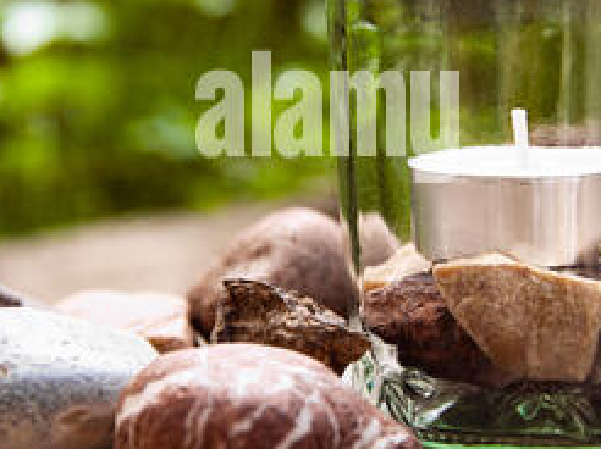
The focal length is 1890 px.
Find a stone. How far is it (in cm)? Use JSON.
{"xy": [255, 425], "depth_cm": 28.3}
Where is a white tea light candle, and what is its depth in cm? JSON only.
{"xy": [524, 201], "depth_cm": 30.8}
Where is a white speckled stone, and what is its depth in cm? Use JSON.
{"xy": [37, 381], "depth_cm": 31.2}
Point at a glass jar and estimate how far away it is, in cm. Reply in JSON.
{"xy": [553, 135], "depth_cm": 32.3}
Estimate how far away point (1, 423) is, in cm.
31.1
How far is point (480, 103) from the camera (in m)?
0.33
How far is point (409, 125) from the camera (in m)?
0.33
